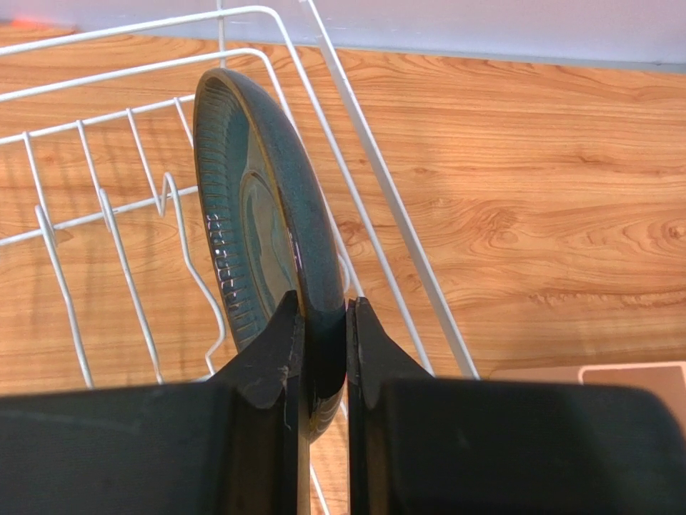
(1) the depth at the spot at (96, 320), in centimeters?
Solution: 26.6cm.
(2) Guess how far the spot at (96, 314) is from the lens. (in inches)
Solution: 10.5in.
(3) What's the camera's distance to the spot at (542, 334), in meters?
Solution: 0.327m.
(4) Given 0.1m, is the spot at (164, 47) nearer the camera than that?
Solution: No.
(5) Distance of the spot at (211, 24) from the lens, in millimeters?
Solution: 332mm.
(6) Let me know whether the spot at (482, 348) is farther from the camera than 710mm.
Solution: No.
